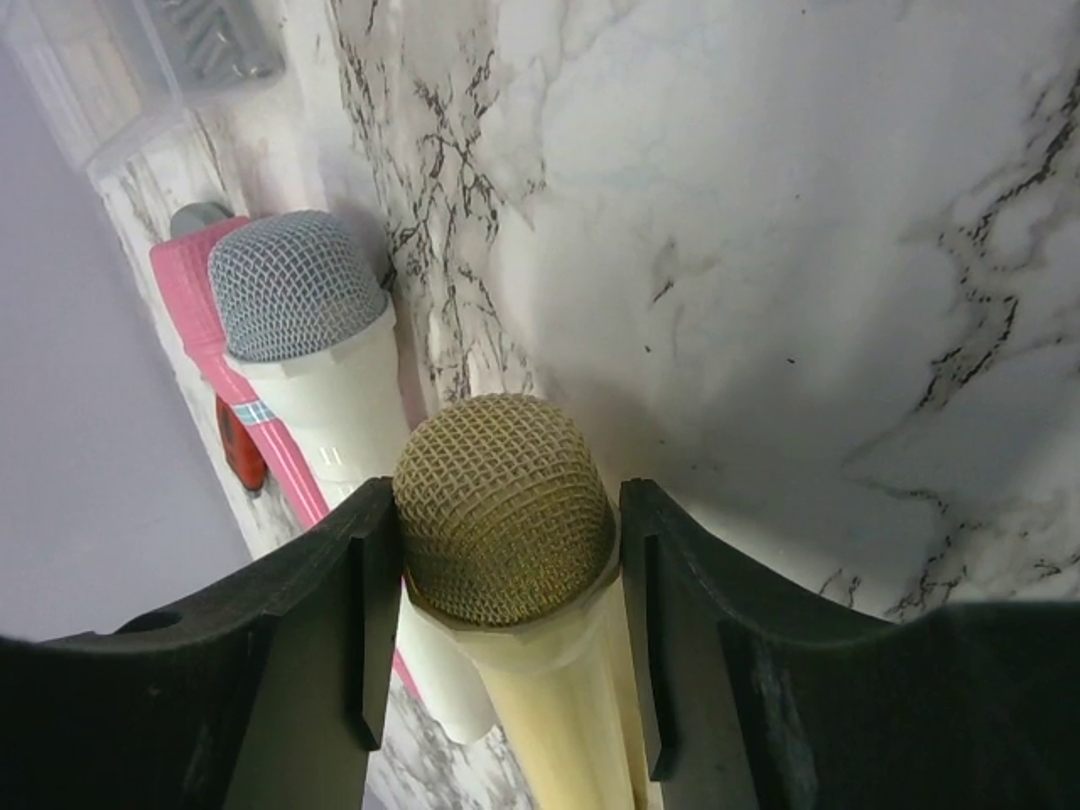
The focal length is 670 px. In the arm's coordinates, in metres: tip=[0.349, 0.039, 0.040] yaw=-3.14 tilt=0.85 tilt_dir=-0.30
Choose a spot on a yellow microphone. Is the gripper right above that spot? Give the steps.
Yellow microphone: pixel (508, 522)
Going straight down, the gripper lands at: (517, 496)
Gap right in the image: about 0.012 m
Gap up in the image: about 0.011 m (as if seen from straight overhead; perspective puts the point's pixel below the landing spot)
Image right, in the arm's axes = (cos(yaw), sin(yaw)) = (cos(-3.14), sin(-3.14)) = (-1.000, -0.002)
Image up, in the arm's axes = (-sin(yaw), cos(yaw)) = (0.002, -1.000)
Move = gap right * image right + gap up * image up = 0.012 * (-1.000, -0.002) + 0.011 * (0.002, -1.000) = (-0.012, -0.011) m
Goal = tip + move = (0.349, 0.039) + (-0.012, -0.011) = (0.337, 0.028) m
Length of the move = sqrt((-0.012)^2 + (-0.011)^2) = 0.016 m
Lined up (within 0.02 m)? 0.016 < 0.02, so yes
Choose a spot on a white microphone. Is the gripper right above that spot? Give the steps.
White microphone: pixel (306, 311)
Going straight down, the gripper lands at: (517, 496)
Gap right in the image: about -0.073 m
Gap up in the image: about 0.022 m
Image right, in the arm's axes = (cos(yaw), sin(yaw)) = (cos(-3.14), sin(-3.14)) = (-1.000, -0.002)
Image up, in the arm's axes = (-sin(yaw), cos(yaw)) = (0.002, -1.000)
Move = gap right * image right + gap up * image up = -0.073 * (-1.000, -0.002) + 0.022 * (0.002, -1.000) = (0.073, -0.022) m
Goal = tip + move = (0.349, 0.039) + (0.073, -0.022) = (0.422, 0.017) m
Length of the move = sqrt(0.073^2 + (-0.022)^2) = 0.076 m
Lined up (within 0.02 m)? 0.076 >= 0.02, so no
